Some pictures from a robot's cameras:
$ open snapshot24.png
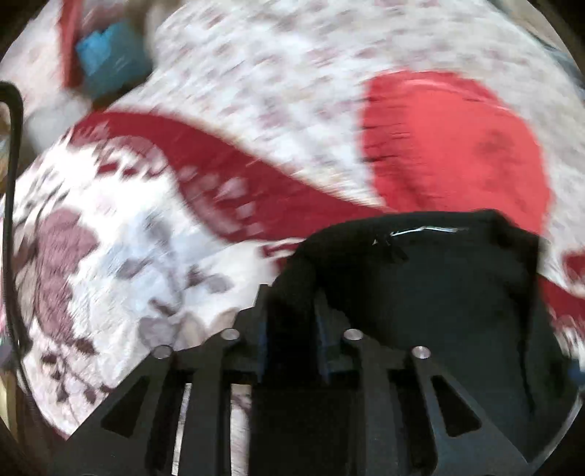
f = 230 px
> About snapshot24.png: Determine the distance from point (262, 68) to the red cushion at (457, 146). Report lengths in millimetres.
That's roughly 359 mm.
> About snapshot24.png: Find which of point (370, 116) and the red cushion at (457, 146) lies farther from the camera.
It's point (370, 116).
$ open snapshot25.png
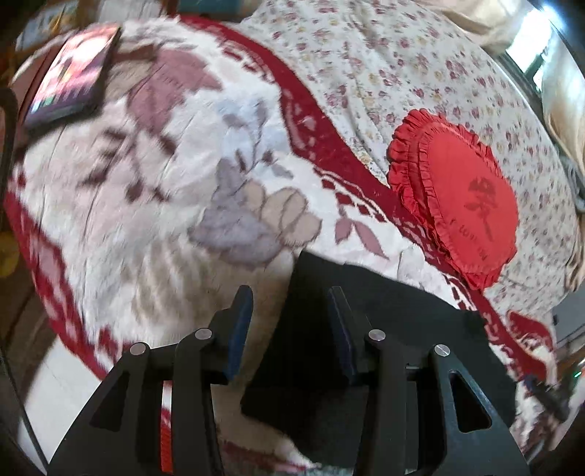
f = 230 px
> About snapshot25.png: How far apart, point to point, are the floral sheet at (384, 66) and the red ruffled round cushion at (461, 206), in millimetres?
Somewhere around 397 mm.
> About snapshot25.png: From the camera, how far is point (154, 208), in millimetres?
It's roughly 152 mm from the lens.
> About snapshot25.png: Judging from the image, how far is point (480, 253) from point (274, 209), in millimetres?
Straight line: 419 mm.
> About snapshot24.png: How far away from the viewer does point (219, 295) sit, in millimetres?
The camera is 206 mm from point (219, 295).
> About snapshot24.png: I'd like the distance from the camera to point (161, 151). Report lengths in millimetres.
I'd say 227 mm.
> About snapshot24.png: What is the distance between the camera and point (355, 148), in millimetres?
340 mm or so.
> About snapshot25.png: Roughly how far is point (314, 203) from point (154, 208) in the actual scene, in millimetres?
Straight line: 171 mm.
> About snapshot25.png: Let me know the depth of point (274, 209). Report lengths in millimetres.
227 mm from the camera.
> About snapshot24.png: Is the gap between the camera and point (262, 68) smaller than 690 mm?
Yes
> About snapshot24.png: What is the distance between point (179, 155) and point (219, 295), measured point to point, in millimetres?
roughly 168 mm
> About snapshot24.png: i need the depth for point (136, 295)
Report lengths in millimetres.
Estimated at 164 mm.
